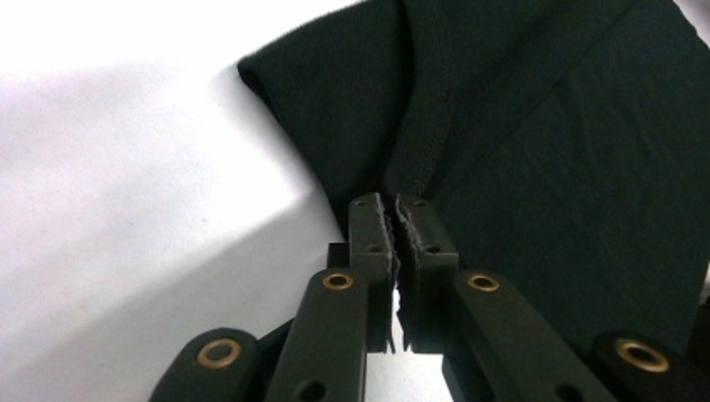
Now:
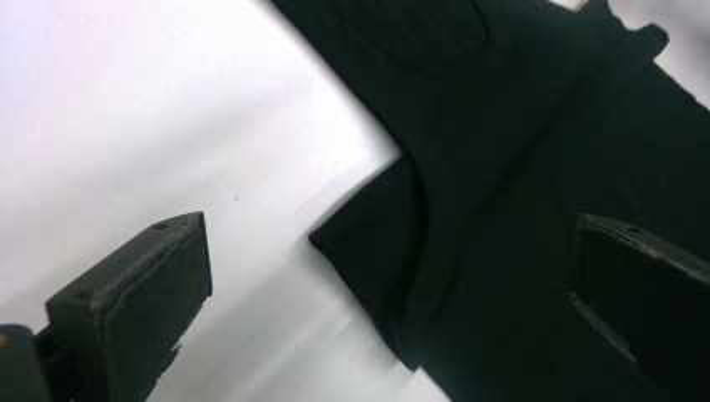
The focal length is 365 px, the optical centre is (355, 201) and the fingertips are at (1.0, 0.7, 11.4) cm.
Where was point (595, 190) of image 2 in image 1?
[603, 98]
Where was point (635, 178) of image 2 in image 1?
[642, 97]
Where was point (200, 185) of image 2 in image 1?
out of view
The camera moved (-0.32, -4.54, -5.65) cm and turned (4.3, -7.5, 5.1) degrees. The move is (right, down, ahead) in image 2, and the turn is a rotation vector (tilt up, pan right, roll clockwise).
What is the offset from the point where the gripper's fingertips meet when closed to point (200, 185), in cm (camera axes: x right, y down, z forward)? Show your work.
Match in image 1: out of view, so can't triangulate
Depth by eye ≈ 17.4 cm
Right of the camera = (x - centre x) × depth / focal length = (200 - 355) × 17.4 / 365 = -7.4 cm
Down from the camera = (y - centre y) × depth / focal length = (185 - 201) × 17.4 / 365 = -0.8 cm
Offset = (right, down, depth) - fingertips = (-7.4, -0.8, 17.4) - (1.0, 0.7, 11.4) = (-8.4, -1.5, 6.0) cm
Between the fingers? no
